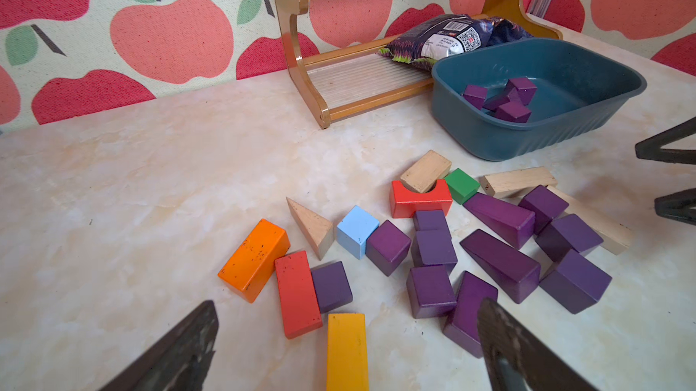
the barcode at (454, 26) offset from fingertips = 18 cm to the right, 9 cm up and 40 cm forward
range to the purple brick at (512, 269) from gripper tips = 19 cm
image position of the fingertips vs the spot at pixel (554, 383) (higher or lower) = higher
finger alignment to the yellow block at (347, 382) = 0 cm to the right and 11 cm down
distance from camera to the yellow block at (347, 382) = 17 cm
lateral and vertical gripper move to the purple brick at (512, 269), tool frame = 14 cm to the right and 8 cm down
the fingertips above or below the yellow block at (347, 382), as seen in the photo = above
